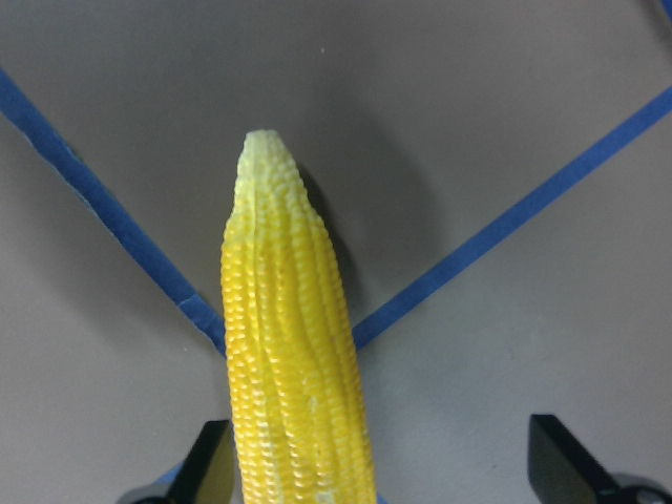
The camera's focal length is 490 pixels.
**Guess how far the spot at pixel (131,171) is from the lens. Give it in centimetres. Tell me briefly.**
Approximately 18.5 cm.

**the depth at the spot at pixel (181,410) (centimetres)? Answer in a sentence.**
It's roughly 20.7 cm from the lens.

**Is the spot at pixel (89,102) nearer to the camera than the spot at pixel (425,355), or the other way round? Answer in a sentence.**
The spot at pixel (89,102) is nearer the lens.

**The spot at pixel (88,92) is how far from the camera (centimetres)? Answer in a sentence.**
The spot at pixel (88,92) sits about 17.8 cm away.

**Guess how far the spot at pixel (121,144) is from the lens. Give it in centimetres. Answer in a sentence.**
It's about 18.3 cm away.

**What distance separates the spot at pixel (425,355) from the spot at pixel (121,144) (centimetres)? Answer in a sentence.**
I'd say 15.4 cm.

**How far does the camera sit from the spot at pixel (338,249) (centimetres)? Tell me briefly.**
Estimated at 20.4 cm.

